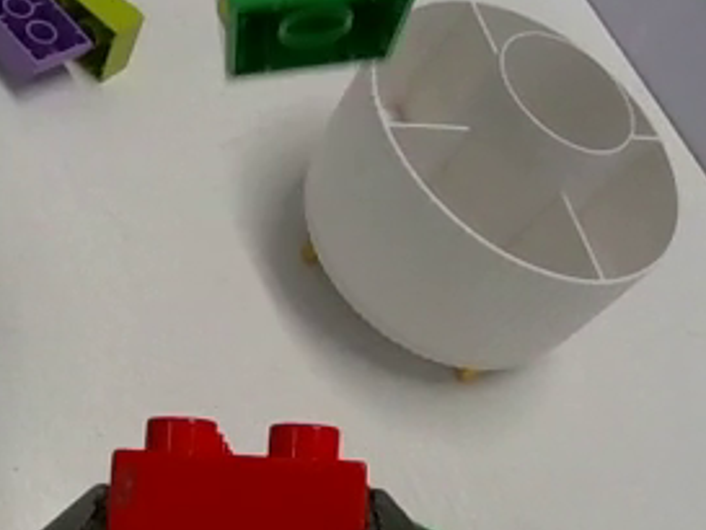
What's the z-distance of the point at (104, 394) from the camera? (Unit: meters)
From the viewpoint of this photo, the point at (104, 394) is 0.385m away.
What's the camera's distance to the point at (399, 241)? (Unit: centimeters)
From the viewpoint of this photo, the point at (399, 241) is 40.2cm away.
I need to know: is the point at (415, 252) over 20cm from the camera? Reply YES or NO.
YES
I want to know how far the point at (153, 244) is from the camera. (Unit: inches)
Measured from the camera, the point at (153, 244) is 17.2in away.
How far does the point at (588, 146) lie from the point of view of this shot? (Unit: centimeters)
Looking through the camera, the point at (588, 146) is about 43.4cm away.
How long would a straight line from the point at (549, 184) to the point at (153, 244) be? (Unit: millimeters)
The distance of the point at (549, 184) from the point at (153, 244) is about 166mm.
